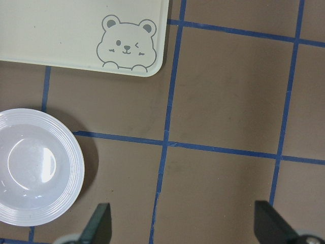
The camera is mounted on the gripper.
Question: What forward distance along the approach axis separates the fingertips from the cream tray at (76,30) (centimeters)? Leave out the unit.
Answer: 31.6

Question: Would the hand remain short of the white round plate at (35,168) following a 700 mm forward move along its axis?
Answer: no

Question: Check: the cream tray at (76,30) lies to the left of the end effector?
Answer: yes

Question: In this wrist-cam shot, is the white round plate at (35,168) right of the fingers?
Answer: no

